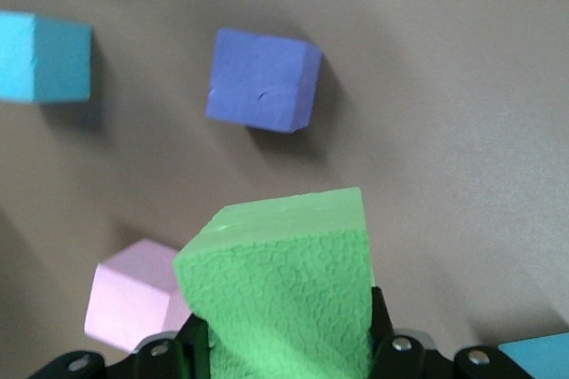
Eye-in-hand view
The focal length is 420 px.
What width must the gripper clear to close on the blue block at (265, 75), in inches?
That'd be about 2.9 inches.

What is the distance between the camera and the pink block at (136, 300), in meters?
0.312 meters, roughly.

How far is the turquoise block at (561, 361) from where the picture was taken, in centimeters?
Roughly 28.2 centimeters from the viewpoint.

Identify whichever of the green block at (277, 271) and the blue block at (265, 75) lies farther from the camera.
The blue block is more distant.

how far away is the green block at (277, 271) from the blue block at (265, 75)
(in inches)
The distance is about 6.5 inches.

